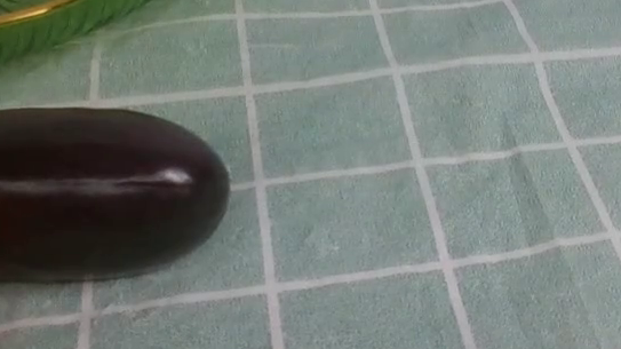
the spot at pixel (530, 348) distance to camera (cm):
26.3
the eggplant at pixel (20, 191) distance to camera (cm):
26.6
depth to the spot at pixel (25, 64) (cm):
35.4
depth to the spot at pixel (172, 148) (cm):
27.5
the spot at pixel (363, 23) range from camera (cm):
36.7
